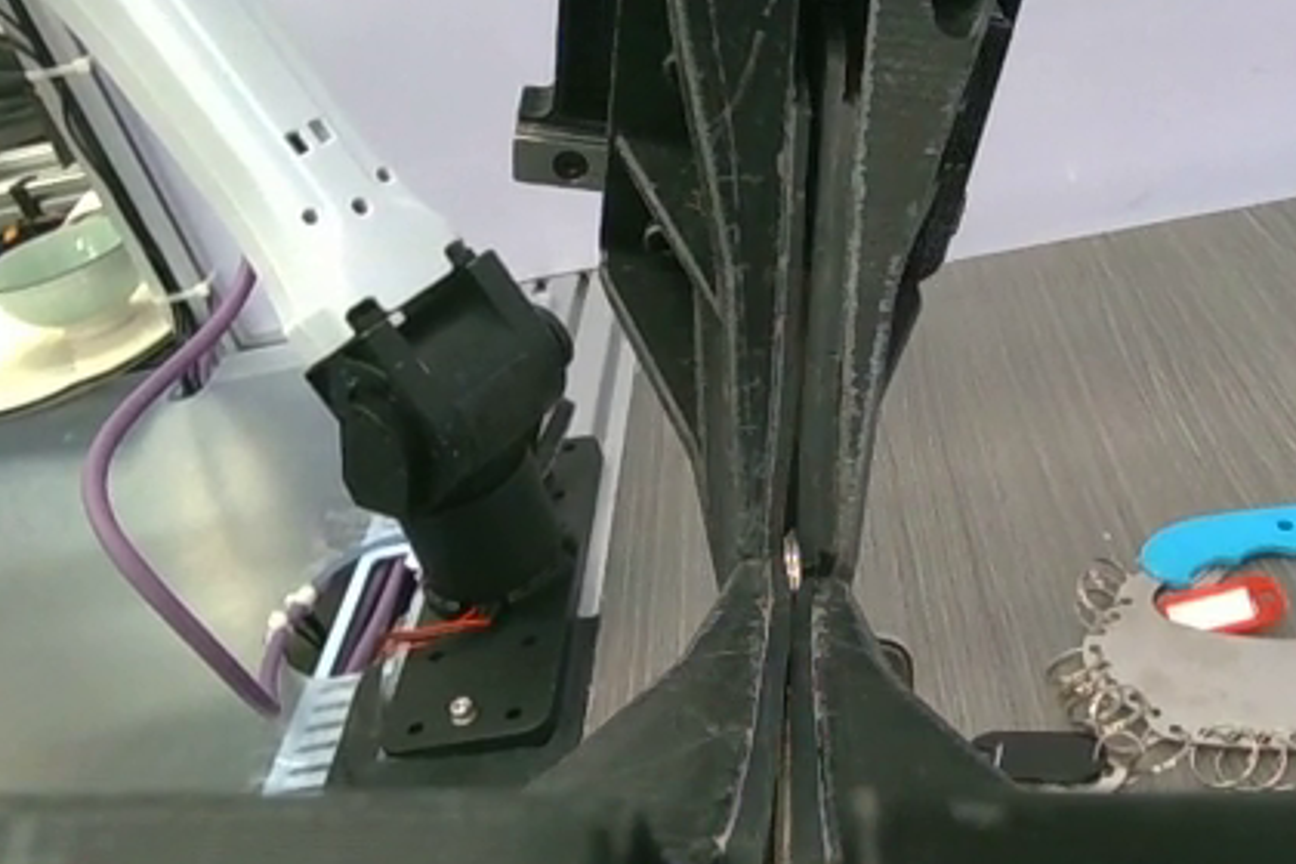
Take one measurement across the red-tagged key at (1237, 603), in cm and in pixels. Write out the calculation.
Actual size ~ 4.5 cm
Endpoints: (1158, 603), (1285, 603)
Size in pixels = 1285 - 1158 = 127 px
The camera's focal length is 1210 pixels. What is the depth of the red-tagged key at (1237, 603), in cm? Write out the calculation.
Depth = focal length * actual size / size in pixels = 1210 * 4.5 / 127 = 42.9 cm
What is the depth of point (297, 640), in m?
0.54
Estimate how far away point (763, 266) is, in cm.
15.2
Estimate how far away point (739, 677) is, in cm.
10.5
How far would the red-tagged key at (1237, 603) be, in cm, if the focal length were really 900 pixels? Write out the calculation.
Depth = focal length * actual size / size in pixels = 900 * 4.5 / 127 = 31.9 cm
